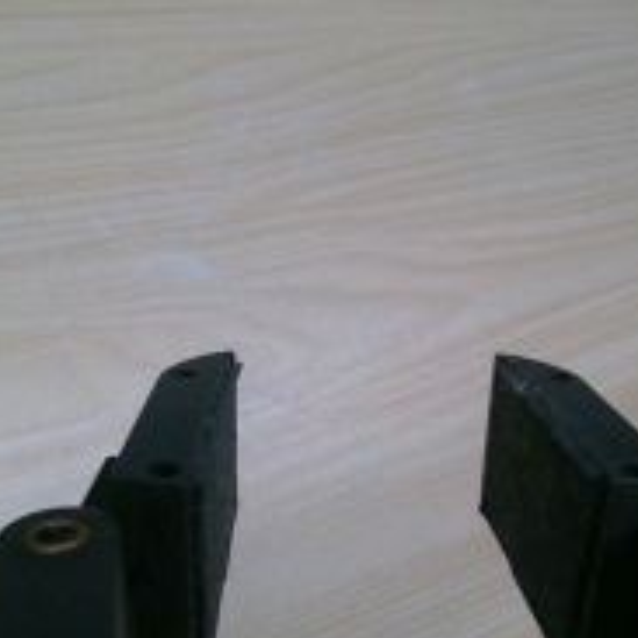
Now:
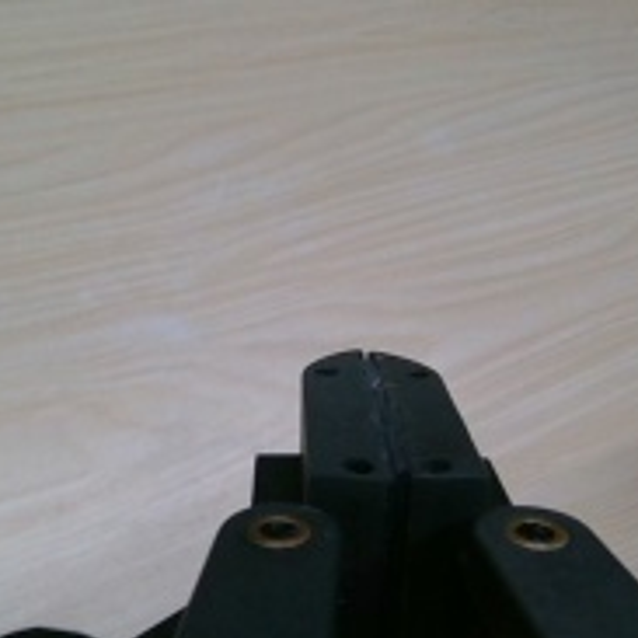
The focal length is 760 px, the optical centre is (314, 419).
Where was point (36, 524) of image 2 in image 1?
[41, 466]
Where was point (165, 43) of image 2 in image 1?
out of view
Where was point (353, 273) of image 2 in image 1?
[383, 222]
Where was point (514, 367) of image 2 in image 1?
[545, 333]
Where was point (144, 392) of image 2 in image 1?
[160, 331]
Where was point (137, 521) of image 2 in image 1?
hidden
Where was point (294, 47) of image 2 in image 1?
out of view
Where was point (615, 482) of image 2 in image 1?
out of view
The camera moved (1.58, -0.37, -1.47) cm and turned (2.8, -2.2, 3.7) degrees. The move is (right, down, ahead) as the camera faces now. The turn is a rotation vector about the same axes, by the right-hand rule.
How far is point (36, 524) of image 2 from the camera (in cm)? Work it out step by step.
Match in image 1: (41, 466)
Lens distortion: small
With the camera's turn undone = (41, 466) rotated by (-2.8, 2.2, -3.7) degrees = (77, 519)
Shift in x = 77 - 36 = 41 px
Pixels from centre = 77 - 314 = -237 px
Depth = (focal length · move right - pixels from centre · move ahead) / shift = (760 · 1.58 - (-237) · (-1.47)) / 41 = (1200.8 - 348.39) / 41 = 852.41 / 41 = 20.8 cm
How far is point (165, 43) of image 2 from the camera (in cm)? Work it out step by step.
Match in image 1: out of view, so can't triangulate
Depth ≈ 35.0 cm
